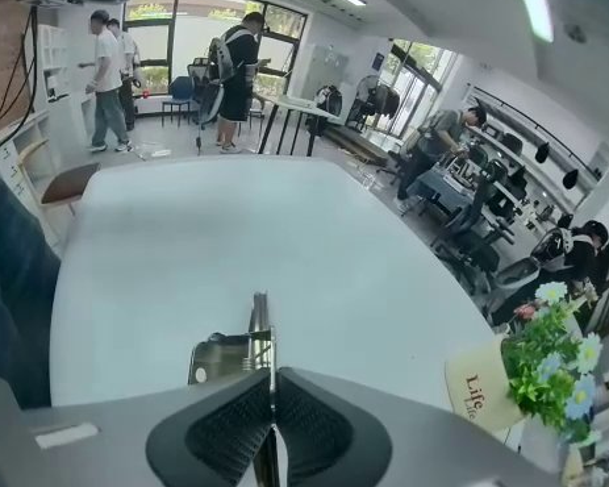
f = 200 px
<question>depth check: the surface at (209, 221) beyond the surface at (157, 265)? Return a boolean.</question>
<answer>True</answer>
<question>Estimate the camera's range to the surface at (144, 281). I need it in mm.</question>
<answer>180</answer>
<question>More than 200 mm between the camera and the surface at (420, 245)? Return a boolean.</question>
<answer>True</answer>
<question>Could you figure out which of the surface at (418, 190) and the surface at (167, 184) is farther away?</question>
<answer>surface at (418, 190)</answer>
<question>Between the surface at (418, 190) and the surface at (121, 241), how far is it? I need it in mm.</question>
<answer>2682</answer>
